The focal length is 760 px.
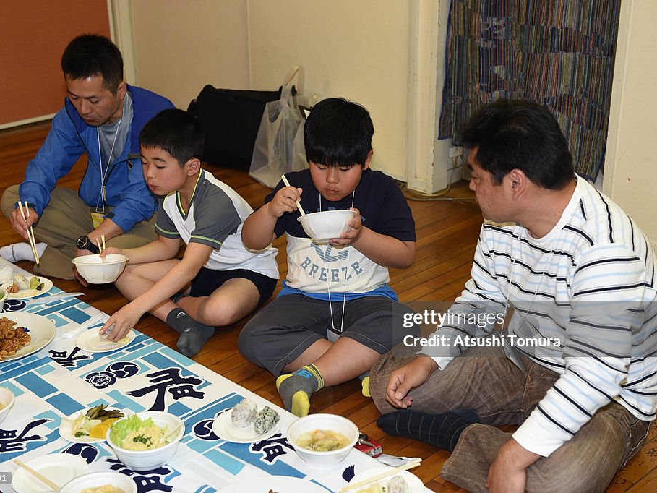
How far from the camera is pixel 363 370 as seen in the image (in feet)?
7.07

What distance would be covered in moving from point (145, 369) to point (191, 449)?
0.43m

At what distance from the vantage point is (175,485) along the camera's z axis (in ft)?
5.36

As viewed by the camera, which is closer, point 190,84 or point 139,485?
point 139,485

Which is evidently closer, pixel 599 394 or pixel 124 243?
pixel 599 394

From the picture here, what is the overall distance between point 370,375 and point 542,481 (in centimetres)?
61

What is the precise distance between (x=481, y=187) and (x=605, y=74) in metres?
1.74

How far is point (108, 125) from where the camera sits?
2.84 m

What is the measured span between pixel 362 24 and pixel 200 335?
2061 millimetres

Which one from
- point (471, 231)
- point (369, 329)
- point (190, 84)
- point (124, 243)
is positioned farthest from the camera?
point (190, 84)

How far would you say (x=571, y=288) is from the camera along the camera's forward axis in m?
1.65

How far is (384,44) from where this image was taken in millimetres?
3749

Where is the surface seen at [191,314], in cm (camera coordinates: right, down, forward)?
(-45, 22, 252)

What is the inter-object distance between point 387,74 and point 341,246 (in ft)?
6.28

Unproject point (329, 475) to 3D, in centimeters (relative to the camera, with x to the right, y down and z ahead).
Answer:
(0, 50, 165)

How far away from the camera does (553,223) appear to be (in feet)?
5.46

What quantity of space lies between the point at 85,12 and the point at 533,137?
174 inches

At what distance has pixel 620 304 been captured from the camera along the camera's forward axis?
1.54 meters

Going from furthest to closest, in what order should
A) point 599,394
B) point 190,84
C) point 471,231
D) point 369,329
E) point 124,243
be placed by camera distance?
point 190,84 > point 471,231 > point 124,243 > point 369,329 > point 599,394

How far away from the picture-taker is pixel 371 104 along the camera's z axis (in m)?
3.91

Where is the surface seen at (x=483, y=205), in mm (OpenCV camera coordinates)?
(335, -88, 1655)

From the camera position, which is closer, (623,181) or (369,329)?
(369,329)

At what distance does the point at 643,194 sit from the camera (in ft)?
9.90
